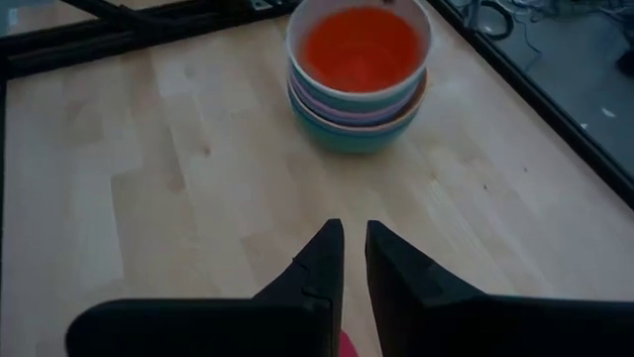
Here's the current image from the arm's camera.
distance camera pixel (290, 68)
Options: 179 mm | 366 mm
366 mm
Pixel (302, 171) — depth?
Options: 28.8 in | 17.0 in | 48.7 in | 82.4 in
17.0 in
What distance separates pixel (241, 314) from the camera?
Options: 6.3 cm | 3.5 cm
3.5 cm
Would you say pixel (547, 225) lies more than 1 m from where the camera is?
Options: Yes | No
No
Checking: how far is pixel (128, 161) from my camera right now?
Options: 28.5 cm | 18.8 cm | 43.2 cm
43.2 cm
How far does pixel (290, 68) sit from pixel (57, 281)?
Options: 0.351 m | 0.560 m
0.351 m
